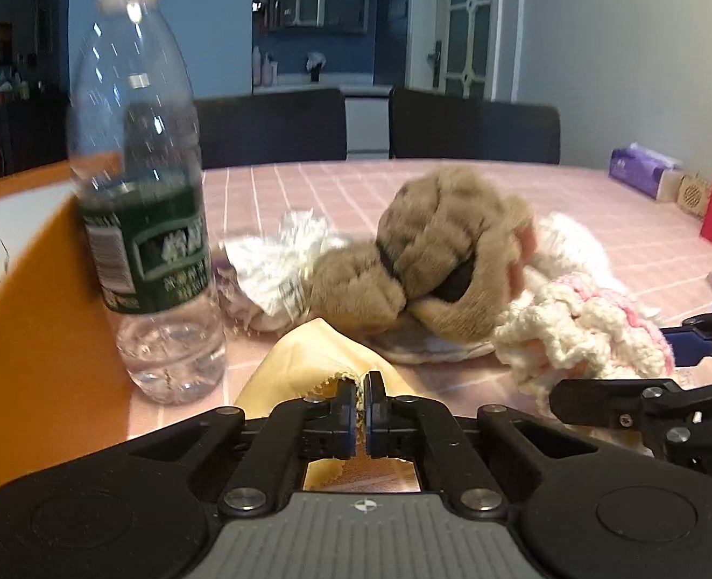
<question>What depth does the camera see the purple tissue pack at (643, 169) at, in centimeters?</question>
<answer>65.7 cm</answer>
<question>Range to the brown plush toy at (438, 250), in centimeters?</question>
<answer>21.3 cm</answer>
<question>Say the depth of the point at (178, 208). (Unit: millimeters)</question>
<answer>164 mm</answer>
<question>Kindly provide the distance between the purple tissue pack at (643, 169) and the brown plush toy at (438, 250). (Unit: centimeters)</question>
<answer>74.8 cm</answer>
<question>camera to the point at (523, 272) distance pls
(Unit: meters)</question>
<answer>0.262 m</answer>
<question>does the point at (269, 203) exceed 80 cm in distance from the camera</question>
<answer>no</answer>
